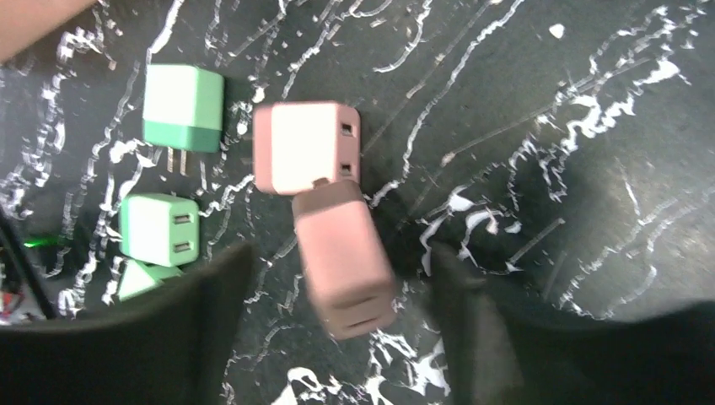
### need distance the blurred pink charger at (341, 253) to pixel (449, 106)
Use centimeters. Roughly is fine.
Roughly 8 cm.

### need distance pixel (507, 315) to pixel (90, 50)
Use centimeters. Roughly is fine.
Roughly 35 cm.

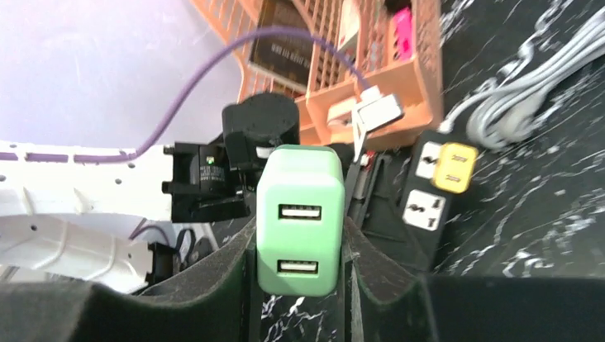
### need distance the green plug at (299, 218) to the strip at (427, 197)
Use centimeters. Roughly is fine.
Roughly 25 cm.

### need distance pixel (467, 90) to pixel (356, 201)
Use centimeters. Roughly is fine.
Roughly 24 cm.

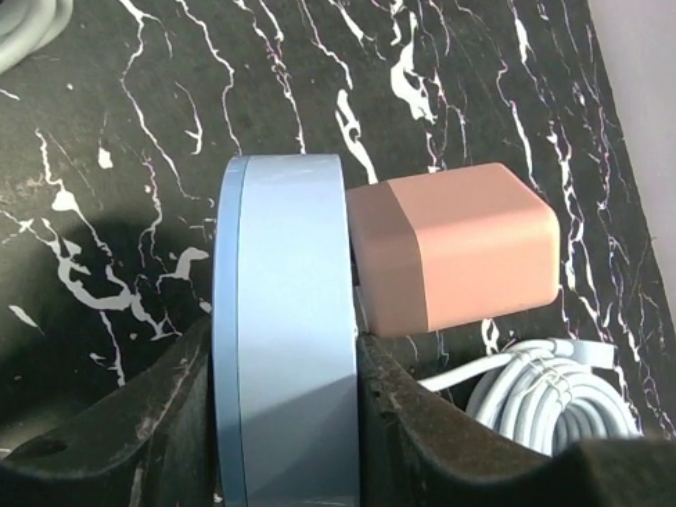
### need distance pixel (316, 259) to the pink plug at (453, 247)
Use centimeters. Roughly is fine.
Roughly 3 cm.

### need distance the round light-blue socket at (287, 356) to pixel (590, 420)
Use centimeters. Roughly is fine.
Roughly 30 cm.

